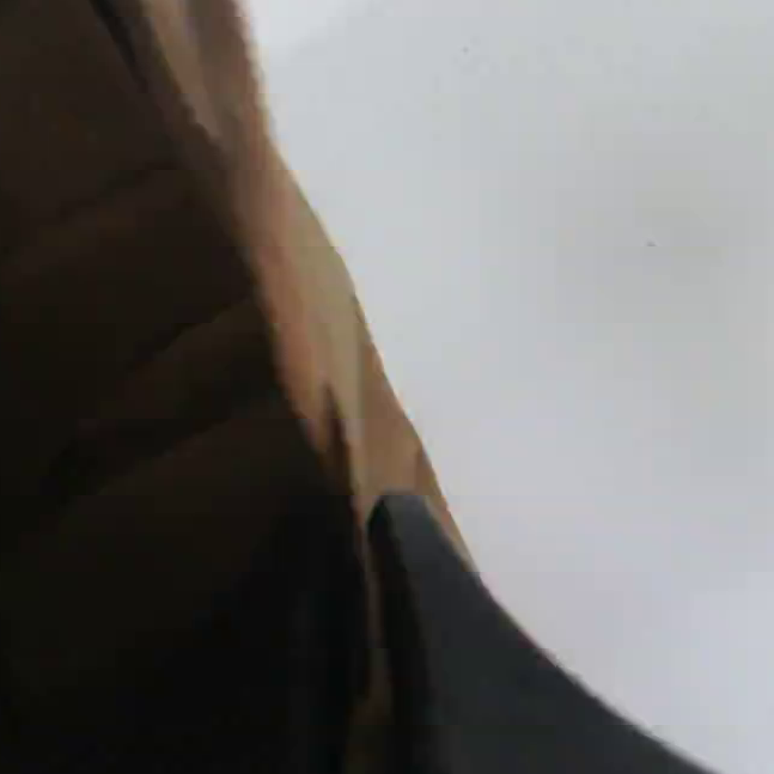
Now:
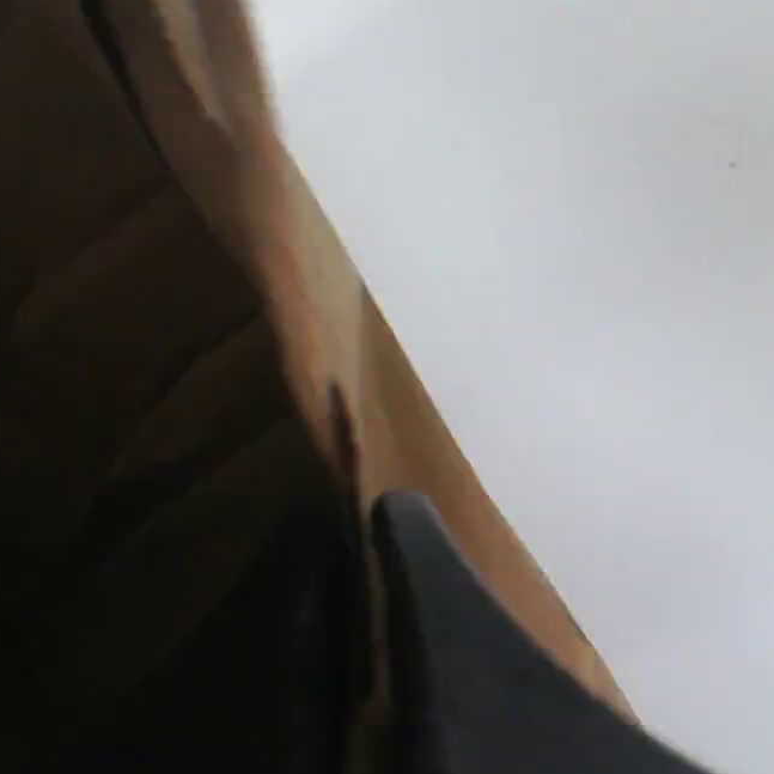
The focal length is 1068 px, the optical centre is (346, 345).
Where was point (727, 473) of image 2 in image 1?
[634, 545]
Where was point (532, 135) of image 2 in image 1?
[445, 214]
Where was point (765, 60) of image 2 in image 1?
[664, 140]
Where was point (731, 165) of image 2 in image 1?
[634, 243]
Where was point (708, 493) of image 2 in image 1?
[616, 566]
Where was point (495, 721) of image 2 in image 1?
on the gripper
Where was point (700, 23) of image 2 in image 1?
[603, 104]
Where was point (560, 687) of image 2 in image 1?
on the gripper
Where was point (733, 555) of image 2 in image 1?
[641, 627]
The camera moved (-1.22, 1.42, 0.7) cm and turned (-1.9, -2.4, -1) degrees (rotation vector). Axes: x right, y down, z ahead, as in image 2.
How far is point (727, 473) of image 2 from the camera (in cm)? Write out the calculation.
Same point in image 1: (634, 545)
Lens distortion: small
Corrected for the turn = (634, 545) rotated by (1.9, 2.4, 1) degrees = (677, 516)
Disparity in x = 677 − 727 = -50 px
Pixels from centre = 677 − 346 = 331 px
Depth = (focal length × move right − pixels from centre × move ahead) ÷ disparity = (1068 × (-1.22) − 331 × 0.7) ÷ (-50) = (-1302.96 − 231.7) ÷ (-50) = -1534.66 ÷ (-50) = 30.7 cm
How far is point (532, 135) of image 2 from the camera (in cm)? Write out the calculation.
Same point in image 1: (445, 214)
Lens distortion: small
Corrected for the turn = (445, 214) rotated by (1.9, 2.4, 1) degrees = (493, 179)
Disparity in y = 179 − 135 = 44 px
Pixels from centre = 179 − 345 = -166 px
Depth = (focal length × move down − pixels from centre × move ahead) ÷ disparity = (1068 × 1.42 − (-166) × 0.7) ÷ 44 = (1516.56 − (-116.2)) ÷ 44 = 1632.76 ÷ 44 = 37.1 cm
